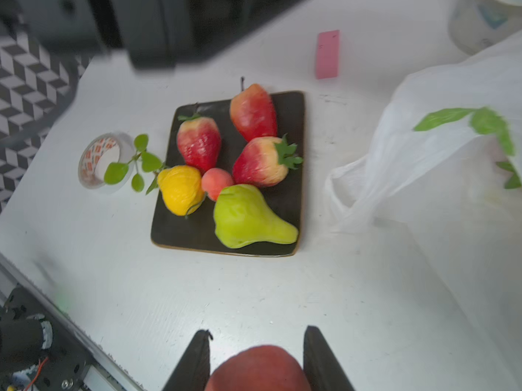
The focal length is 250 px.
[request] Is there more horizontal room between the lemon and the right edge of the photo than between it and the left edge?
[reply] yes
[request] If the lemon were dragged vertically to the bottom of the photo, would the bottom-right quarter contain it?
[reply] no
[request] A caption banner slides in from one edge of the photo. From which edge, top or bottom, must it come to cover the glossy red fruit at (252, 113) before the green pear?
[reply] top
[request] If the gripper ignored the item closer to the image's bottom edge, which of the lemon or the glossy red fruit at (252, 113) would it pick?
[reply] the glossy red fruit
